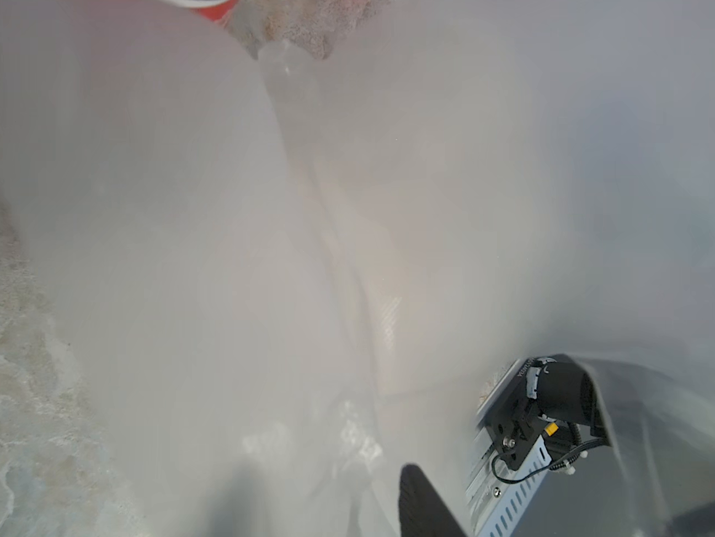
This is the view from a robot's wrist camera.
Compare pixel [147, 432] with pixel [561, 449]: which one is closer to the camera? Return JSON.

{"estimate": "pixel [147, 432]"}

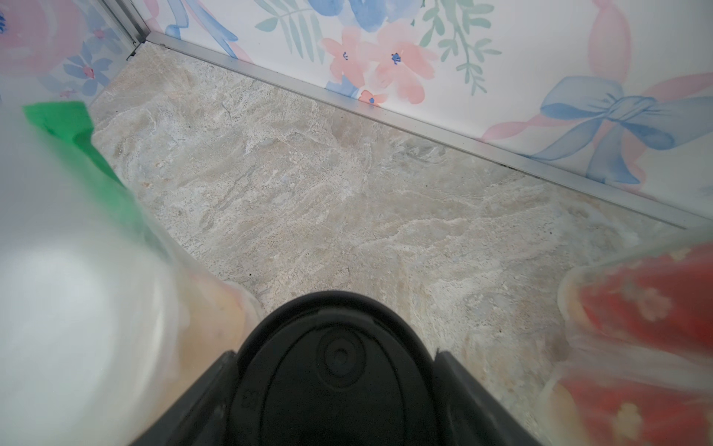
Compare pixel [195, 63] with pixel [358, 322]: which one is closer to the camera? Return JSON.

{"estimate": "pixel [358, 322]"}

